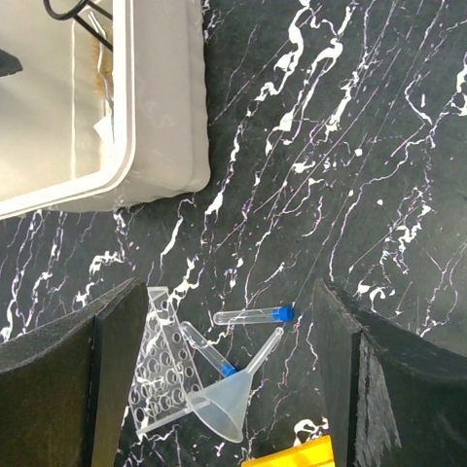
Does the funnel stem @ (269, 345) lie on the left-hand or right-hand side of the gripper?
(A) right
(B) left
(A)
How far forward along the tool axis does the funnel stem @ (269, 345) sit relative to the gripper's fingertips?
(A) 5 centimetres
(B) 9 centimetres
(B)
